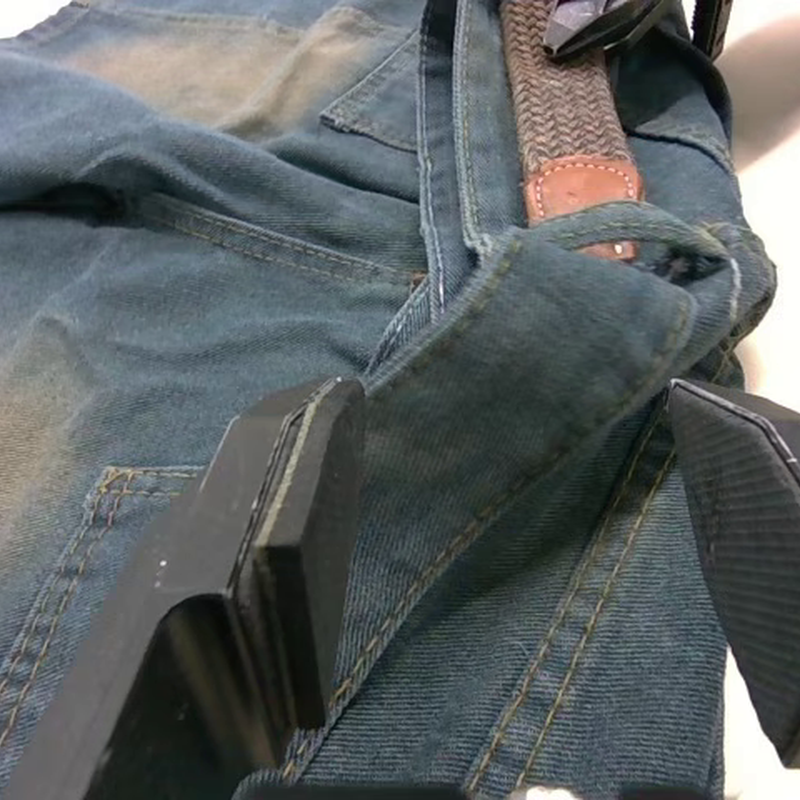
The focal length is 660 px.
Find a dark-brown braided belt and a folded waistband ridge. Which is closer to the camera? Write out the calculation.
Dark-brown braided belt: pixel (564, 109), depth ≈ 21.2 cm
Folded waistband ridge: pixel (539, 357), depth ≈ 13.3 cm
Depths: 13.3 < 21.2
Answer: folded waistband ridge
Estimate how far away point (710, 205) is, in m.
0.198
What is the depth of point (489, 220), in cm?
19.1
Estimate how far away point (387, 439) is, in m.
0.129
